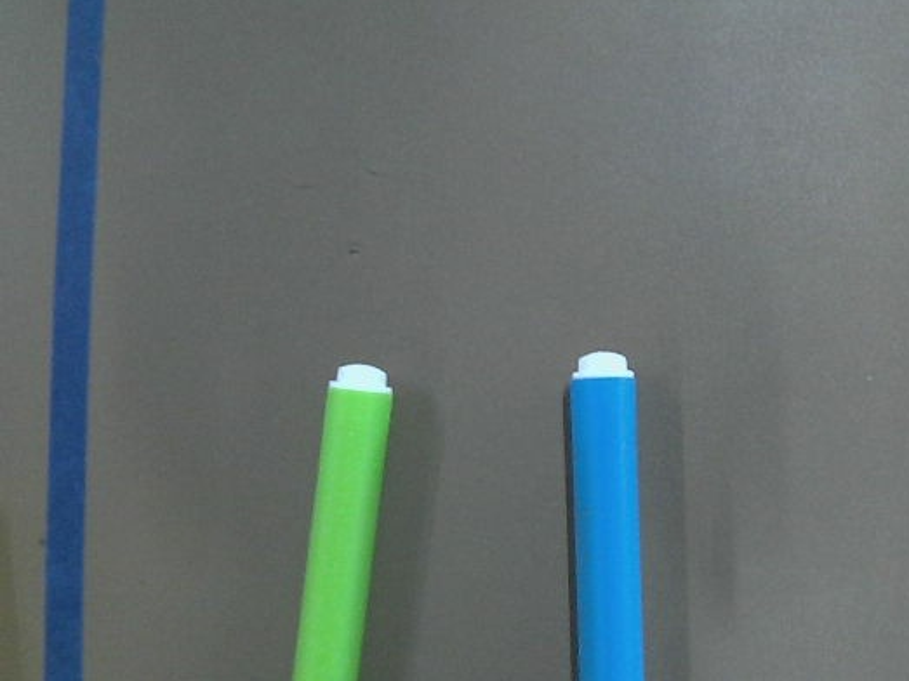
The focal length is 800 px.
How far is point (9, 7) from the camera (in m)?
0.218
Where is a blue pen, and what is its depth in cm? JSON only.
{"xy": [603, 388], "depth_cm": 19.3}
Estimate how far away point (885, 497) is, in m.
0.202
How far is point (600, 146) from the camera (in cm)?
21.0
